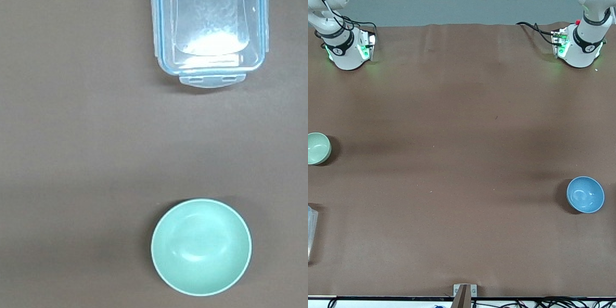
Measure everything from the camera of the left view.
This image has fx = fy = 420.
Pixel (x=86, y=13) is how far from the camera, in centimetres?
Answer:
Depth: 58.7 centimetres.
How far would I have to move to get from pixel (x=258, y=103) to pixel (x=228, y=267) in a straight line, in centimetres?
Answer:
Estimated: 23.5 centimetres.
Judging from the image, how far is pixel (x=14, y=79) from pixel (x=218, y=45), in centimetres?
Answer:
It's about 28.5 centimetres.
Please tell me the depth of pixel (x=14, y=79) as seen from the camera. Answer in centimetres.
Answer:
I'd estimate 59.9 centimetres.
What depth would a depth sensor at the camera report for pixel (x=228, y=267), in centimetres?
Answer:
Estimated at 58.1 centimetres.
